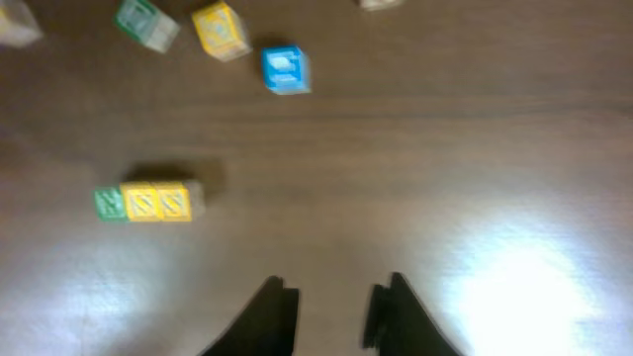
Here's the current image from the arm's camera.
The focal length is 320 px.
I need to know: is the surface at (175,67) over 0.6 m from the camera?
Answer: no
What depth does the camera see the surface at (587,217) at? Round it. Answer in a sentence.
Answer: The z-distance from the camera to the surface at (587,217) is 0.29 m.
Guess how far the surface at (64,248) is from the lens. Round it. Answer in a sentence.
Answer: The distance from the camera to the surface at (64,248) is 0.34 m.
